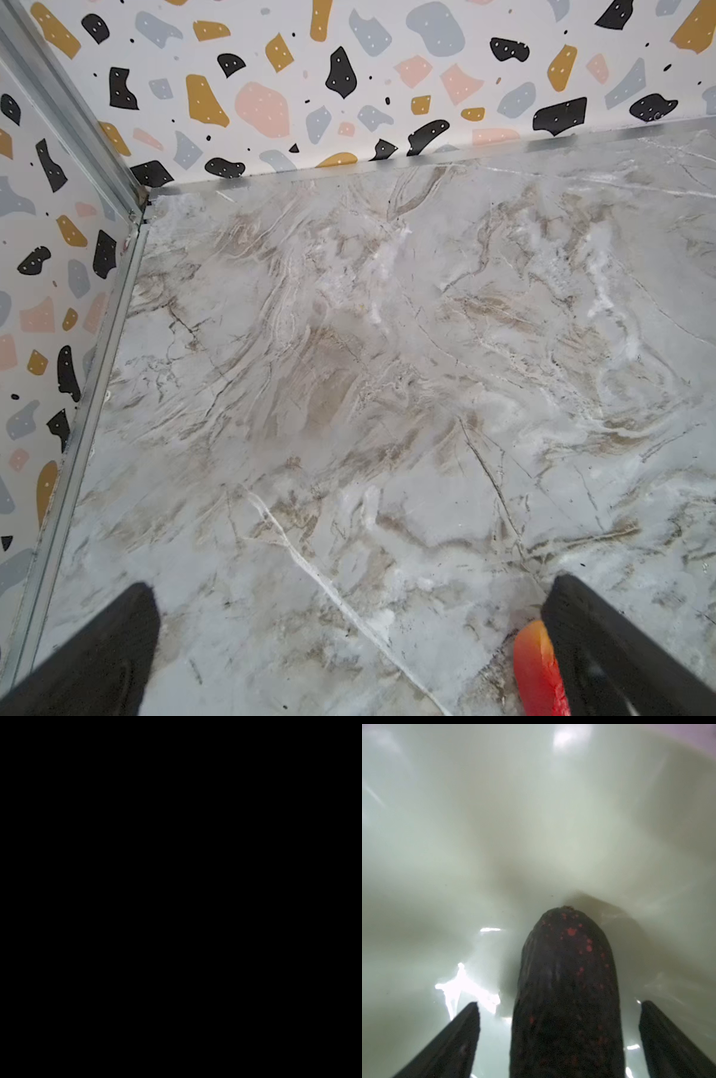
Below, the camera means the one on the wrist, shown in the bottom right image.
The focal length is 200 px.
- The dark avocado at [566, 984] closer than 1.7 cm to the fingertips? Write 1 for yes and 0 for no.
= 0
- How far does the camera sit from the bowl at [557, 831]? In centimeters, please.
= 7.6
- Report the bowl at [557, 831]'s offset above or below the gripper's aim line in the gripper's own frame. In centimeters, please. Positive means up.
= +7.5
